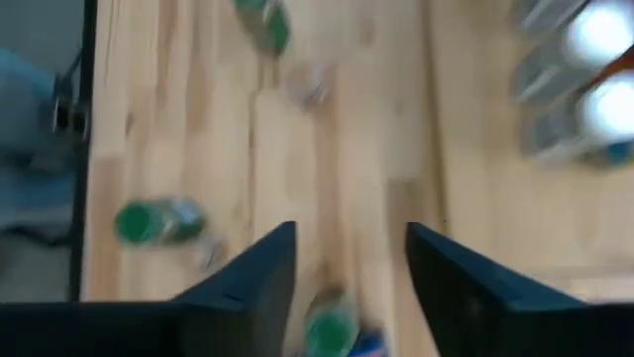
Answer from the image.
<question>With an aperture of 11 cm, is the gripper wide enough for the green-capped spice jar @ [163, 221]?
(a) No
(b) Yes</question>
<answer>(b)</answer>
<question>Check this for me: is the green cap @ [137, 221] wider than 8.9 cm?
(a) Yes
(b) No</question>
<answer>(b)</answer>
